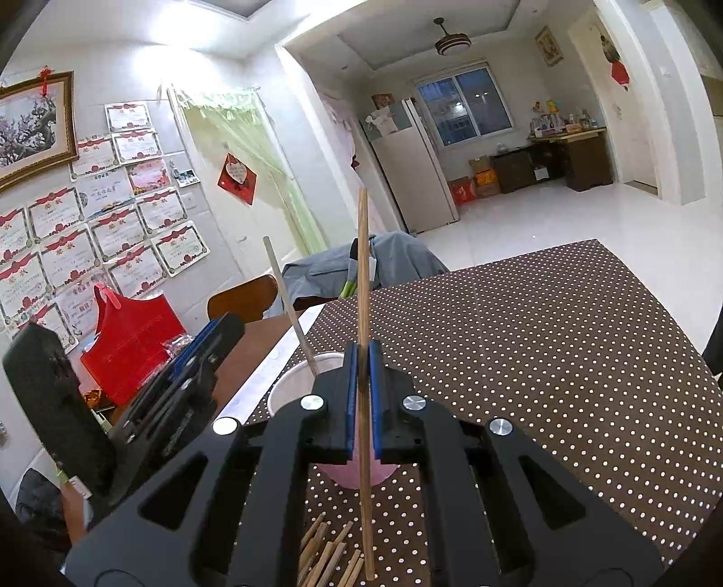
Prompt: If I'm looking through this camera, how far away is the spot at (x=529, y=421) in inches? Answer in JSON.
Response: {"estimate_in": 8.4}

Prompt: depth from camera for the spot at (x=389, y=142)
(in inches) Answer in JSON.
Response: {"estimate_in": 130.2}

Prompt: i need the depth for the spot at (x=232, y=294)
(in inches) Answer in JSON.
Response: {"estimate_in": 42.4}

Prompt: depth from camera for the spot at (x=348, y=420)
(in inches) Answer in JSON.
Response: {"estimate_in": 3.1}

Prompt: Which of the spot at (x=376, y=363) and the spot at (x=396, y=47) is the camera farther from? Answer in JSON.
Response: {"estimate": "spot at (x=396, y=47)"}

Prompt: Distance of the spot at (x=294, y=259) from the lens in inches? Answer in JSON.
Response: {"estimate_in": 89.9}

